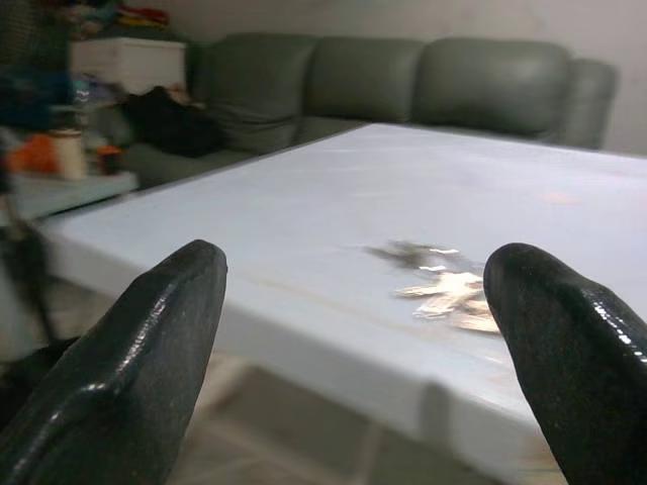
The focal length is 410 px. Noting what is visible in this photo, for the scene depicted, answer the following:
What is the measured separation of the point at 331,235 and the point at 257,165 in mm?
252

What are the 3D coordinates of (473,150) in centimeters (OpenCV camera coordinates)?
(28.0, -16.5, 77.4)

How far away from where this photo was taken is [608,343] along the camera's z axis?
0.06m

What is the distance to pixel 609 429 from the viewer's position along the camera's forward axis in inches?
2.48

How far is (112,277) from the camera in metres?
0.30

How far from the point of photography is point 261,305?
0.26 m

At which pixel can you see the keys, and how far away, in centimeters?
(440, 286), 28.5 centimeters

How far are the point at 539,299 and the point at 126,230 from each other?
1.067ft

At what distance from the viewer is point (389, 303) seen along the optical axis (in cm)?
26.3

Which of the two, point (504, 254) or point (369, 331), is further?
point (369, 331)

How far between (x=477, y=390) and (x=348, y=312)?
0.08 m

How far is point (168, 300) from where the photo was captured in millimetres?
69

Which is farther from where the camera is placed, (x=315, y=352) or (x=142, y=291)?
(x=315, y=352)

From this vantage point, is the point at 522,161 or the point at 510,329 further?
the point at 522,161

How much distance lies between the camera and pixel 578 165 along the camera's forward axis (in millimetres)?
719

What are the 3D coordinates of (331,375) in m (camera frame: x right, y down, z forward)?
(0.004, 0.080, 0.239)

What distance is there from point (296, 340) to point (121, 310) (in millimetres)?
186

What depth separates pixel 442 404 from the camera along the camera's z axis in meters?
0.21
